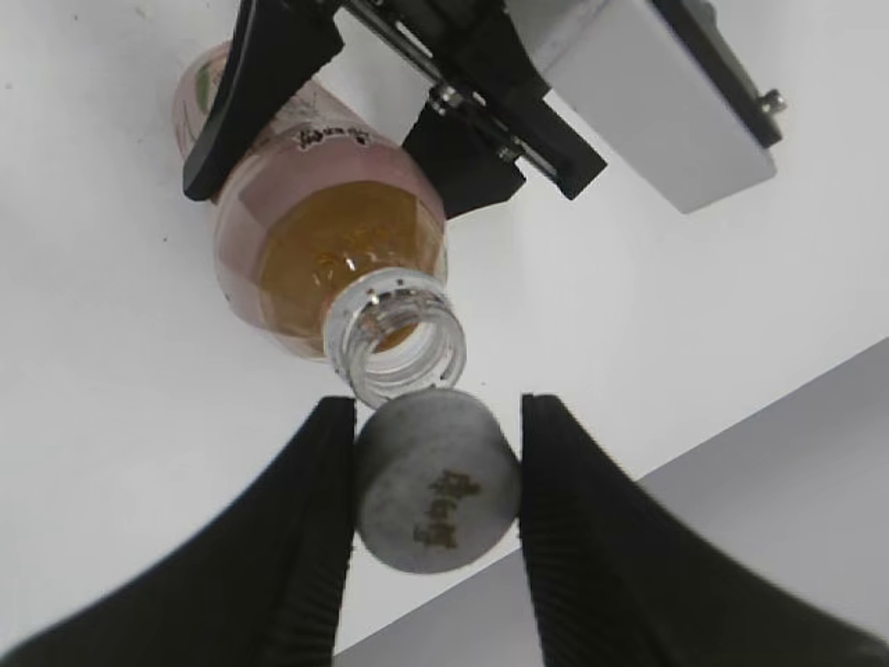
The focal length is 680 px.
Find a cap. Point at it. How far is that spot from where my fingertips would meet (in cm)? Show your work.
Where the fingertips would meet: pixel (441, 451), depth ~ 12.1 cm
Cap: pixel (438, 481), depth ~ 10.9 cm
Forward = object depth - fingertip depth = 10.9 - 12.1 = -1.2 cm
Right of the fingertips ~ 0.0 cm
Down from the fingertips ~ 0.2 cm
Distance = sqrt(forward**2 + right**2 + down**2) = sqrt((-1.2)**2 + 0.0**2 + 0.2**2) = 1.2 cm
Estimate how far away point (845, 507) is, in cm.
51.6
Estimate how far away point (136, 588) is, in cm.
6.8
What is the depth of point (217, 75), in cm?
25.6
